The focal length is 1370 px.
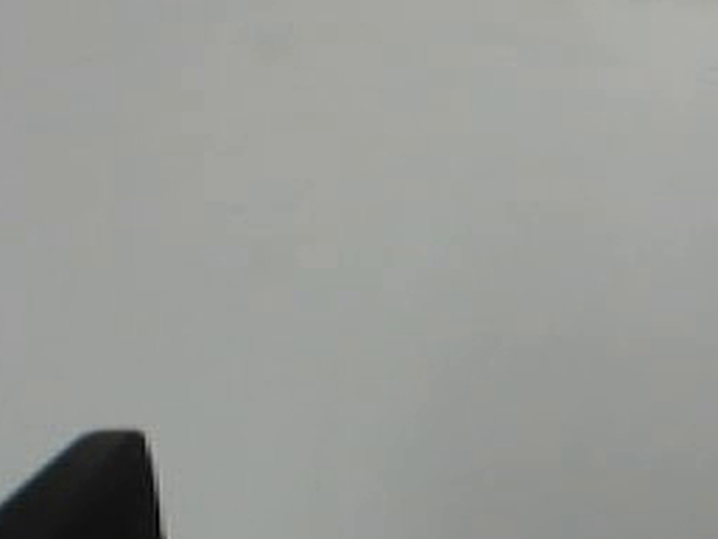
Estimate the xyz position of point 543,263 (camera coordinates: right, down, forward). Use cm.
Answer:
(6.0, -0.2, 44.7)

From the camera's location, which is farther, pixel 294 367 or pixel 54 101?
pixel 54 101

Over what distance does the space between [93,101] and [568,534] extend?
9.19 inches

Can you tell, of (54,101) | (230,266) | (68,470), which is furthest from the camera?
(54,101)

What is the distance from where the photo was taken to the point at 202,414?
1.384ft

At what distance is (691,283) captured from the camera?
0.438m

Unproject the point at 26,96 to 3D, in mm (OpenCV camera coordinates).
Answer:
(-117, -62, 506)

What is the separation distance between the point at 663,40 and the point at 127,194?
202 mm

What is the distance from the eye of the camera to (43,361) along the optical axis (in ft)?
1.434

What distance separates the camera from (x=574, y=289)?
1.445ft

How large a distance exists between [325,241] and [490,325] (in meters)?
0.064

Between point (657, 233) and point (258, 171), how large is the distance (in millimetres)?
138

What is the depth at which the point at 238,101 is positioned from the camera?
500mm

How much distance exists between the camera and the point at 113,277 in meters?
0.455

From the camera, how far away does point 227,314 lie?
17.46 inches

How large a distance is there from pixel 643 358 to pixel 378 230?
0.099 metres

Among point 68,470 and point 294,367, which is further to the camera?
point 294,367

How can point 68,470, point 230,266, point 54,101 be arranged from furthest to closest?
point 54,101
point 230,266
point 68,470

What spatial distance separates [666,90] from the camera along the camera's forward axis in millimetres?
489

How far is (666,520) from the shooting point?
1.280 ft

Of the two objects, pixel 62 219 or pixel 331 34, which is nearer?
pixel 62 219

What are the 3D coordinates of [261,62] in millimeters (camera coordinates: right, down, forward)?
(-36, -76, 511)

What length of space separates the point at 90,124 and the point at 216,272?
0.272ft
